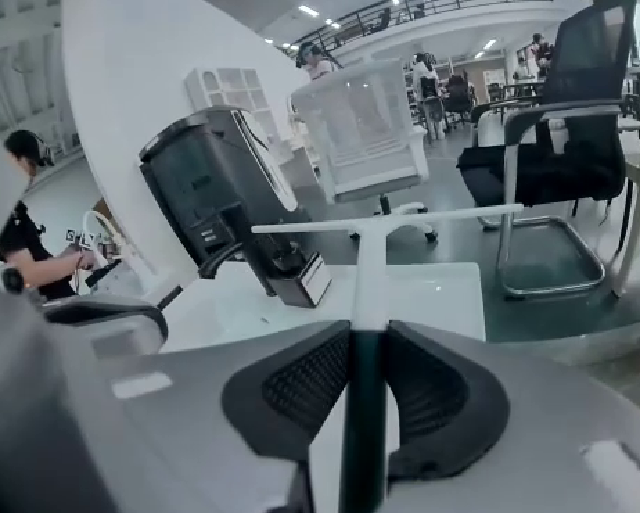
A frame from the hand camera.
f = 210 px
Q: what depth is pixel column 255, row 56 at
Roughly is fine. Use a full sentence.
A: Pixel column 255, row 56 appears at a camera distance of 2.3 m.
Q: What is the distance between the camera and pixel column 349, row 189? Roughly is fine. Use a full sentence.
A: The camera is separated from pixel column 349, row 189 by 0.9 m.
Q: For the log: distance between pixel column 353, row 370 and pixel column 255, row 56? Roughly is fine. Use a full sentence.
A: The estimated distance from pixel column 255, row 56 to pixel column 353, row 370 is 3.8 m.
Q: Is pixel column 232, row 60 more remote from the camera than pixel column 353, row 370?
A: Yep.
